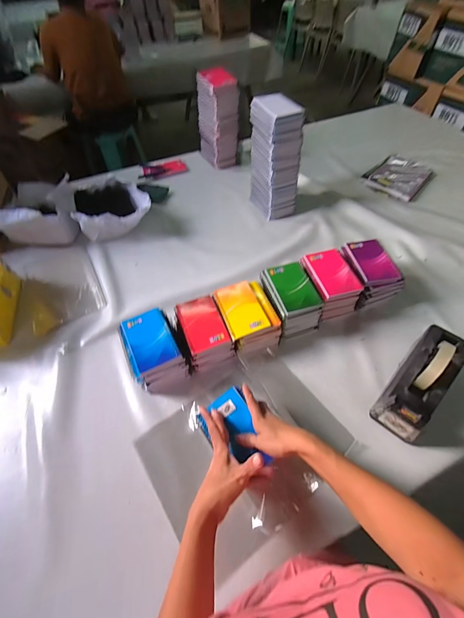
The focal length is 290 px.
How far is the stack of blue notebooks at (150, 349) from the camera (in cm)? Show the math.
Endpoints: (137, 315), (169, 385)
Real size ≈ 15.9 cm
Size in the image = sqrt((169 - 137)^2 + (385 - 315)^2) = 77 px
Depth = focal length * real size / size in the image = 290 * 15.9 / 77 = 59.9 cm
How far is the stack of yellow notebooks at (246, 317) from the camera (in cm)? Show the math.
Endpoints: (235, 283), (264, 348)
Real size ≈ 15.9 cm
Size in the image = sqrt((264 - 235)^2 + (348 - 283)^2) = 71 px
Depth = focal length * real size / size in the image = 290 * 15.9 / 71 = 64.9 cm
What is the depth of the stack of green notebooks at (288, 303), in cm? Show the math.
Endpoints: (280, 265), (307, 330)
Real size ≈ 16.2 cm
Size in the image = sqrt((307 - 280)^2 + (330 - 265)^2) = 70 px
Depth = focal length * real size / size in the image = 290 * 16.2 / 70 = 67.1 cm
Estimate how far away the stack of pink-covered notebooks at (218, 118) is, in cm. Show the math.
Endpoints: (216, 67), (222, 168)
Real size ≈ 34.1 cm
Size in the image = sqrt((222 - 216)^2 + (168 - 67)^2) = 101 px
Depth = focal length * real size / size in the image = 290 * 34.1 / 101 = 97.9 cm
